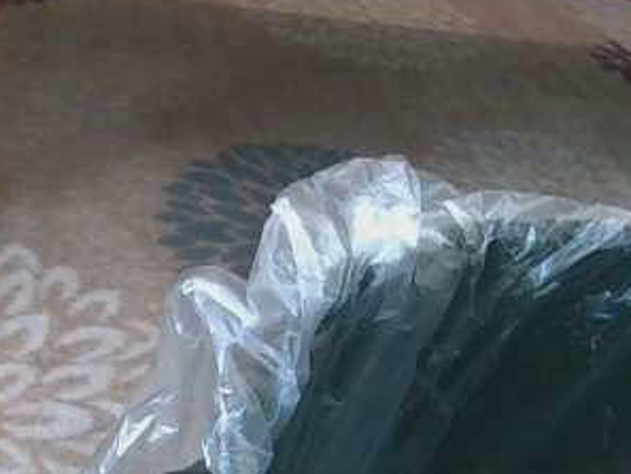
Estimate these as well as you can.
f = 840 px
### For this image, determine the depth of the bag near (349, 251).
around 0.223 meters

### Is the spot at pixel (147, 3) set back farther from the camera than the spot at pixel (506, 226)?
yes

### Is the spot at pixel (464, 22) more than 0.8 meters from where the picture was taken?
yes

### Is the spot at pixel (13, 71) less than 0.65 meters out from the lens?
no

